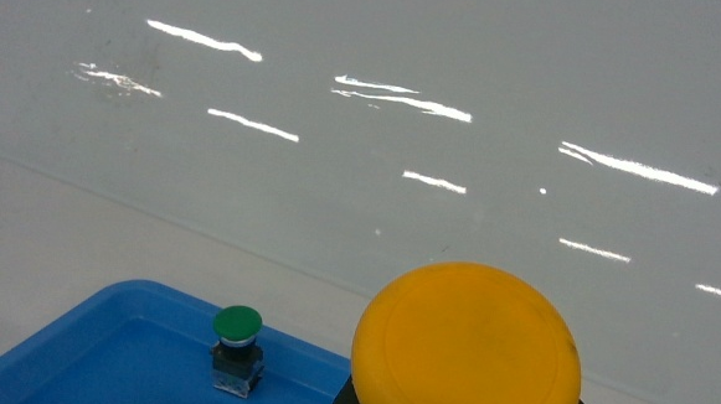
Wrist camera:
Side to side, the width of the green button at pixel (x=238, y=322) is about 4 cm.
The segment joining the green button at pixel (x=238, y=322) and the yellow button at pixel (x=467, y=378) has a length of 35 cm.
